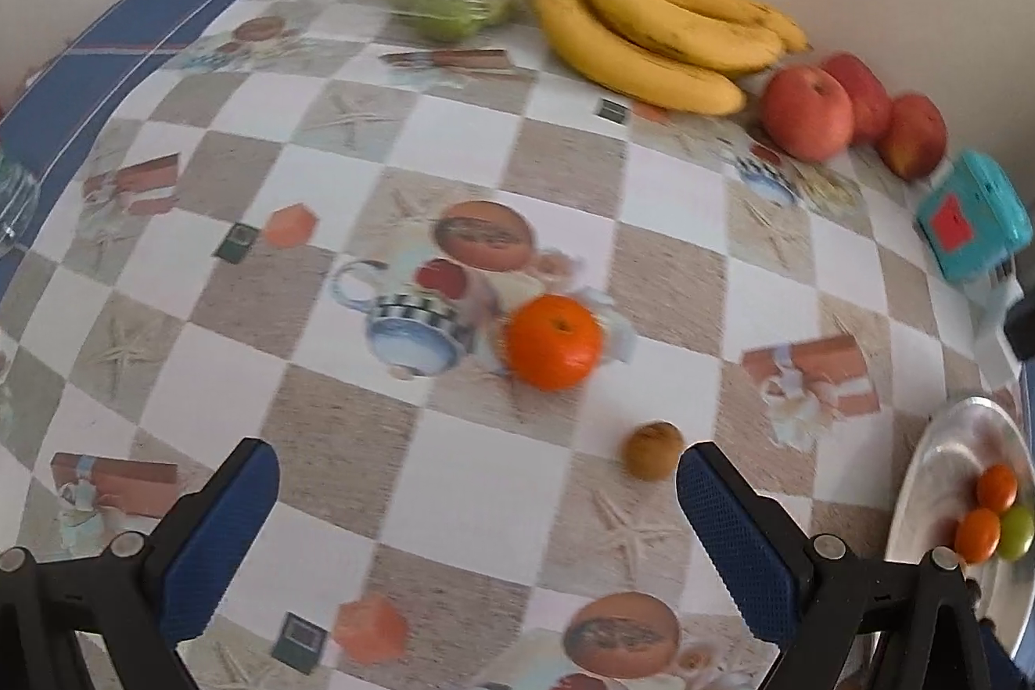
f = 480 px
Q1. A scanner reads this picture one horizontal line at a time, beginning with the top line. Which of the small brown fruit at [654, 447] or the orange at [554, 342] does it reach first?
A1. the orange

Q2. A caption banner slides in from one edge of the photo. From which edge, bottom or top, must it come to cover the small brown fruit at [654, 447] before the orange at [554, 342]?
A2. bottom

